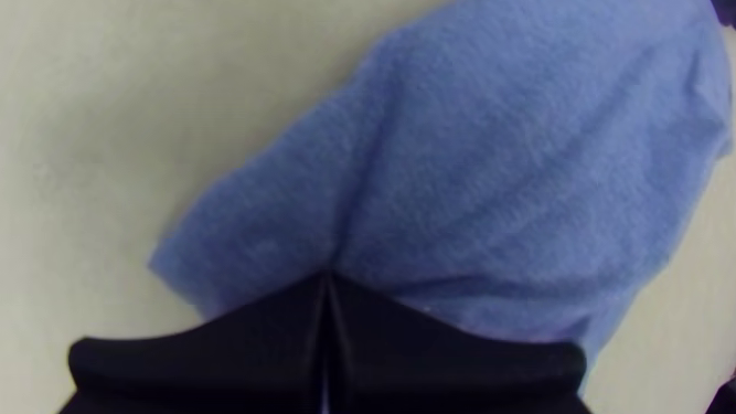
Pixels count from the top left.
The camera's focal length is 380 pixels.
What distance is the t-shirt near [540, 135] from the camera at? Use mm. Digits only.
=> 108
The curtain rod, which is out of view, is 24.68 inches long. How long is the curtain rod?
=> The curtain rod is 24.68 inches long.
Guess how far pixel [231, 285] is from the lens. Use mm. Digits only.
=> 96
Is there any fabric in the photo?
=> Yes, there is a piece of fabric in view.
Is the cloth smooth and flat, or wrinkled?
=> Wrinkled, with several creases
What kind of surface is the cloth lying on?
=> It is lying on a plain, pale beige surface.
